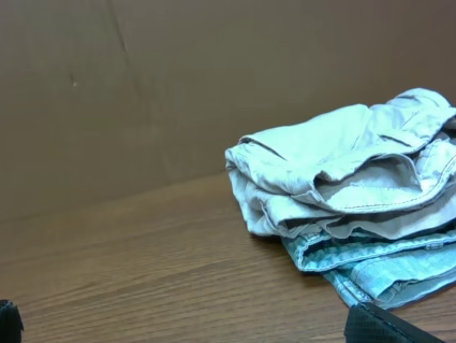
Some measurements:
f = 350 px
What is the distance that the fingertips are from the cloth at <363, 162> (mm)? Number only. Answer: 301
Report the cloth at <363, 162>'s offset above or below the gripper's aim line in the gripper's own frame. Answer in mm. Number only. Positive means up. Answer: -42
